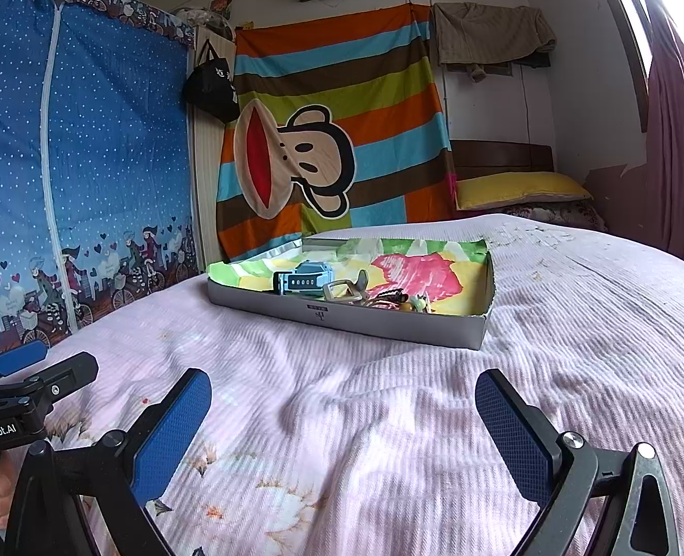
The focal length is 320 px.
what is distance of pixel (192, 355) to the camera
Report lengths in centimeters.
I'd estimate 27.3 cm.
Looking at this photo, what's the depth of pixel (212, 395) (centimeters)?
Close to 20.5 cm.
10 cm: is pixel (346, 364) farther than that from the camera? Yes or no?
yes
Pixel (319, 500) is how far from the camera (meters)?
0.132 m or so.
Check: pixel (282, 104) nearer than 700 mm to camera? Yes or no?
no
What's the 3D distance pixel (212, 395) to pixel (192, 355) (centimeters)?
Roughly 8.5 cm in a straight line.
